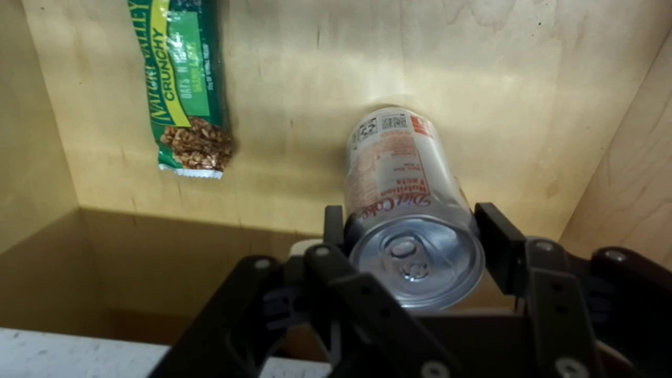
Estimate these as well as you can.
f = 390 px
- relative depth the green granola bar packet @ x=184, y=79 wrt point x=11, y=361: 45 millimeters
- point x=159, y=172 camera range: 247 millimeters
- camera-to-point x=99, y=185 distance: 254 millimeters
